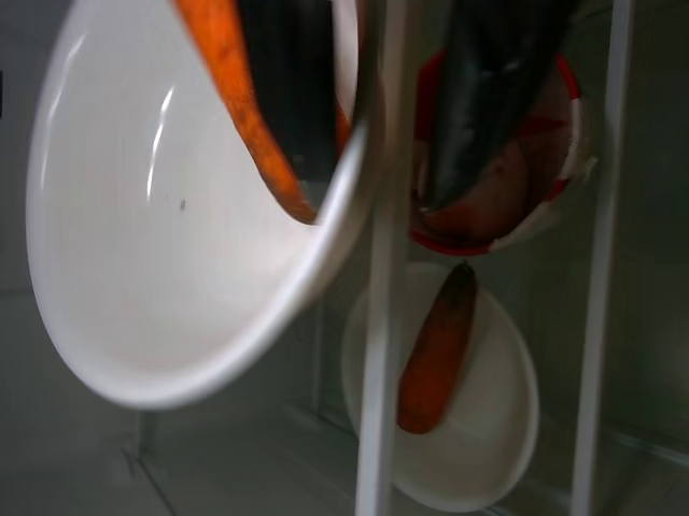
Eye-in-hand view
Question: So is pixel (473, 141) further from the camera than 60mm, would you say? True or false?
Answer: True

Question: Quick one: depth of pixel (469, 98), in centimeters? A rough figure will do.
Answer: 7cm

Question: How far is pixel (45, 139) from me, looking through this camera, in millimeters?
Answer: 170mm

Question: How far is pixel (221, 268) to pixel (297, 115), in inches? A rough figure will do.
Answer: 4in

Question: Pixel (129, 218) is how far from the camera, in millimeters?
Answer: 175mm

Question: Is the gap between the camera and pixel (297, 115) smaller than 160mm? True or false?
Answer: True

